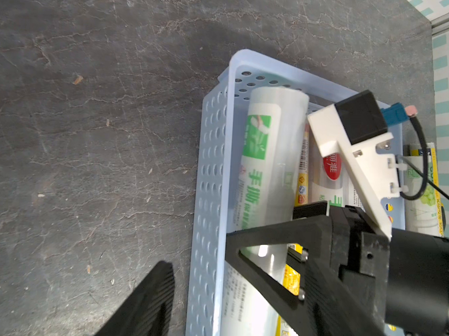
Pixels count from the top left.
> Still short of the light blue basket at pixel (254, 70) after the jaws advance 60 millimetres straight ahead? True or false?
true
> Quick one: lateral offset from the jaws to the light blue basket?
right by 16 millimetres
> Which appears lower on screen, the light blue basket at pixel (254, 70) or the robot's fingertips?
the robot's fingertips
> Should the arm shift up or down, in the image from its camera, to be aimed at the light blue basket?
up
